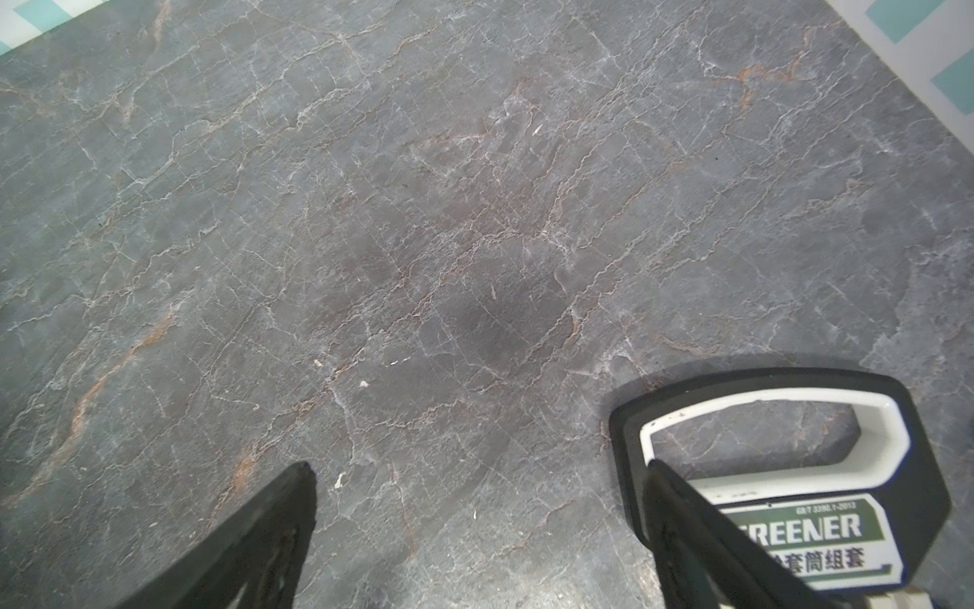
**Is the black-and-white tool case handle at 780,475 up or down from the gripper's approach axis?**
Down.

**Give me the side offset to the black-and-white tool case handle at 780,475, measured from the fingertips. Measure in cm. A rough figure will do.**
Right by 14 cm.

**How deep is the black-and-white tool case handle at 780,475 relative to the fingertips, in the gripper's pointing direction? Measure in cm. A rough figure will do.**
About 4 cm.

